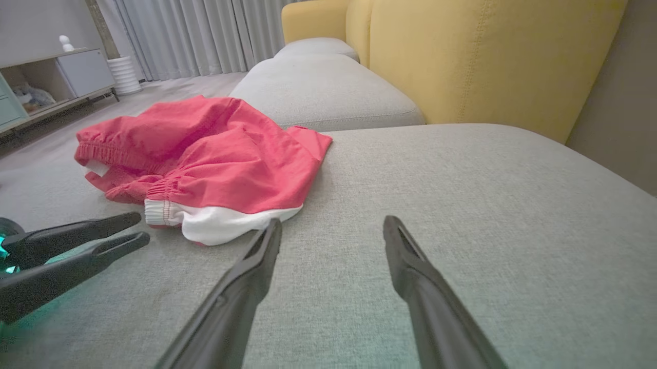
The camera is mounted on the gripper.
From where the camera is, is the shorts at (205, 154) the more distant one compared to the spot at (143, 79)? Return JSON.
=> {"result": false}
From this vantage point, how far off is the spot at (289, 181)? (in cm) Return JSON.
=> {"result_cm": 23.3}
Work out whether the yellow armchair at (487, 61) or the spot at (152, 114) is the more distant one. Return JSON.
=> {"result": "yellow armchair at (487, 61)"}
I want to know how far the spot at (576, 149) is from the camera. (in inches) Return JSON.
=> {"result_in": 22.4}
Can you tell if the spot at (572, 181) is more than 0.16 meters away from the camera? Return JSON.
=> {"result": true}
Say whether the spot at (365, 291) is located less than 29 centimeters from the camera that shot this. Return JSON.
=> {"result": true}
